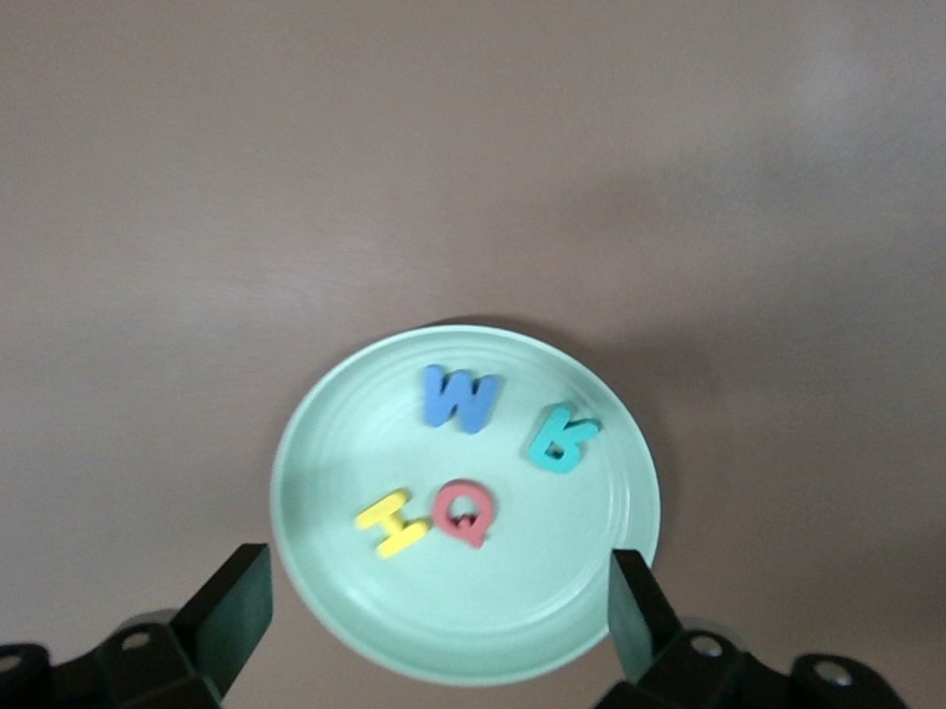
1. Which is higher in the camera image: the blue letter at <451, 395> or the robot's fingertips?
the blue letter at <451, 395>
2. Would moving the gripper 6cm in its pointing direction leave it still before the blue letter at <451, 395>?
yes
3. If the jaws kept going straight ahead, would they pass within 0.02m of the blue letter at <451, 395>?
no
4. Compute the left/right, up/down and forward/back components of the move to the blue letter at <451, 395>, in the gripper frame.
left: 0.4cm, up: 3.2cm and forward: 13.9cm
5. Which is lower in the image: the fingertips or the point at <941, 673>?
the point at <941, 673>
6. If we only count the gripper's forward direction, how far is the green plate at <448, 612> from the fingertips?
15.7cm
